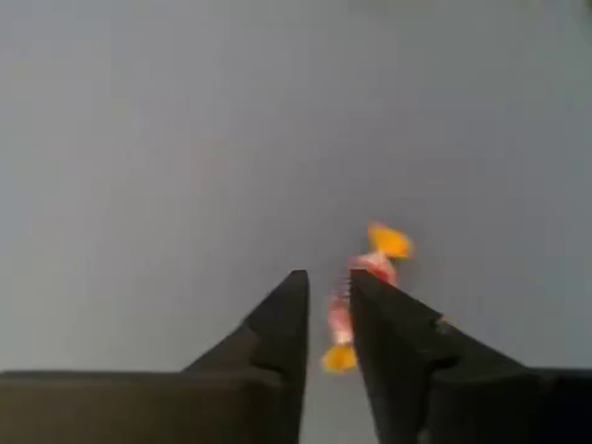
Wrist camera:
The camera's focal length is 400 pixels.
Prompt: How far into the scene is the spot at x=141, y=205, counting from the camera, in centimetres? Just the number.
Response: 15.0

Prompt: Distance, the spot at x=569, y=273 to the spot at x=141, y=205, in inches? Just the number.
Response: 6.6

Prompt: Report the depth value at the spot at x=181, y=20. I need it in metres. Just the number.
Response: 0.149

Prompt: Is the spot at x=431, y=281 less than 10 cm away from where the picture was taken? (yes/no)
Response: no

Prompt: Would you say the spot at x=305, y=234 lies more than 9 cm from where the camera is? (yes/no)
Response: yes

